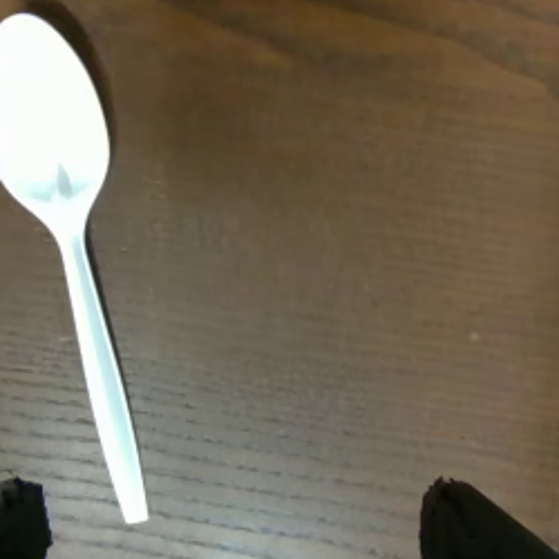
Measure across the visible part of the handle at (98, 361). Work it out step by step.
Physical size ≈ 10.0 cm
Edges: (70, 236), (136, 521)
Size in the image = √((136 - 70)² + (521 - 236)²) = 293 px
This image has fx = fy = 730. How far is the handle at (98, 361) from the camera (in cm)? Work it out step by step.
Depth = focal length · physical size / size in the image = 730 · 10.0 / 293 = 24.9 cm
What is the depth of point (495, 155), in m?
0.242
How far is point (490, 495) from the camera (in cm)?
25.5
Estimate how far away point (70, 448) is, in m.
0.246
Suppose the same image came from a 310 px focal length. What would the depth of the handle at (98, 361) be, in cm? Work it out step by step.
Depth = focal length · physical size / size in the image = 310 · 10.0 / 293 = 10.6 cm
